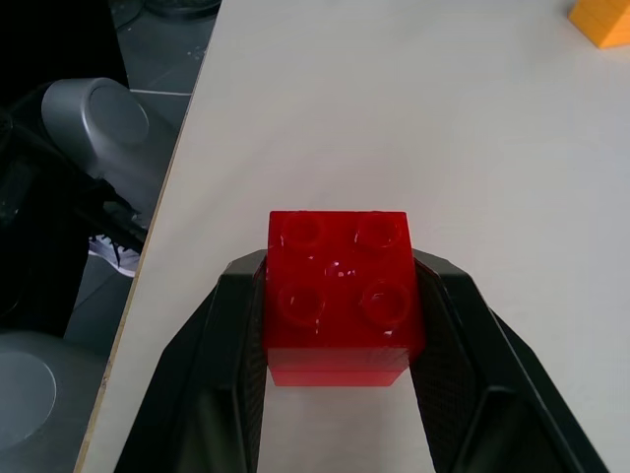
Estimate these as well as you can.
Prompt: Give the depth of the red cube at column 340, row 296 relative to the camera. (in centimetres) A rough figure will do. Just the number.
Response: 8

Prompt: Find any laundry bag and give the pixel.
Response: not found

